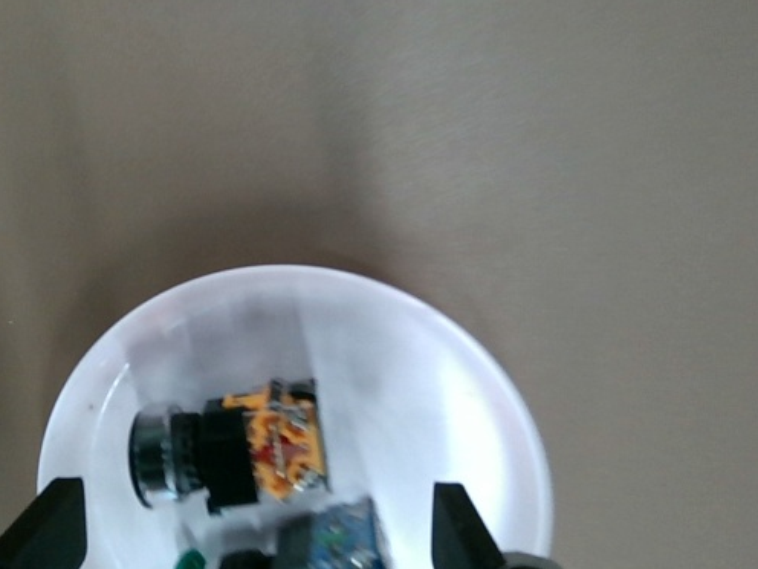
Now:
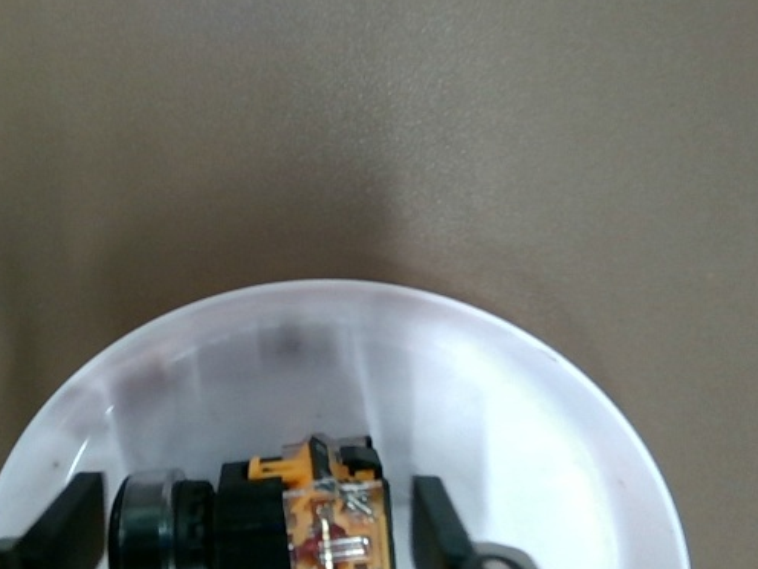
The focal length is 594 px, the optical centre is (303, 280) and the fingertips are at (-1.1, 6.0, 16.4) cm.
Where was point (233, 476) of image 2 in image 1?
[213, 406]
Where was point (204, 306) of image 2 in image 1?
[189, 286]
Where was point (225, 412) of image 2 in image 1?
[209, 362]
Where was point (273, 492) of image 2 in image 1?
[238, 414]
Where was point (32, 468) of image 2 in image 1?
[74, 411]
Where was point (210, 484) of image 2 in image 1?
[197, 413]
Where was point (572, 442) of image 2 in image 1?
[458, 377]
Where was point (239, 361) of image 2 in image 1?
[217, 326]
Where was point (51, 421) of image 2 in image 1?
[83, 376]
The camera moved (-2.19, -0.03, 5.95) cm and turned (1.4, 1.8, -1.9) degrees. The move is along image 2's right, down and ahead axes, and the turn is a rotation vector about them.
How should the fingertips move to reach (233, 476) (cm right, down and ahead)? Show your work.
In image 1: (213, 406)
Lens distortion: small
Corrected for the turn = (213, 406) rotated by (-1.4, -1.8, 1.9) degrees = (189, 419)
Parallax in y = 419 - 476 = -57 px
Pixels from centre = 419 - 280 = 139 px
Depth = (focal length * move down - pixels from centre * move ahead) / parallax = (594 * (-0.03) - 139 * 5.95) / (-57) = (-17.82 - 827.05) / (-57) = -844.87 / (-57) = 14.8 cm
Right of the camera = (x - centre x) * depth / focal length = (233 - 303) * 14.8 / 594 = -1.7 cm
Down from the camera = (y - centre y) * depth / focal length = (476 - 280) * 14.8 / 594 = 4.9 cm
Offset = (right, down, depth) - fingertips = (-1.7, 4.9, 14.8) - (-1.1, 6.0, 16.4) = (-0.6, -1.1, -1.6) cm
Between the fingers? maybe
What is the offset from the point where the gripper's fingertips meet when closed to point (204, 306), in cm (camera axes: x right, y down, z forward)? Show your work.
In image 1: (189, 286)
Lens distortion: small
Corrected for the turn = (189, 286) rotated by (-1.4, -1.8, 1.9) degrees = (169, 296)
Parallax in x = 169 - 204 = -35 px
Pixels from centre = 169 - 303 = -134 px
Depth = (focal length * move right - pixels from centre * move ahead) / parallax = (594 * (-2.19) - (-134) * 5.95) / (-35) = (-1300.86 - (-797.3)) / (-35) = -503.56 / (-35) = 14.4 cm
Right of the camera = (x - centre x) * depth / focal length = (204 - 303) * 14.4 / 594 = -2.4 cm
Down from the camera = (y - centre y) * depth / focal length = (306 - 280) * 14.4 / 594 = 0.6 cm
Offset = (right, down, depth) - fingertips = (-2.4, 0.6, 14.4) - (-1.1, 6.0, 16.4) = (-1.3, -5.4, -2.0) cm
Between the fingers? no
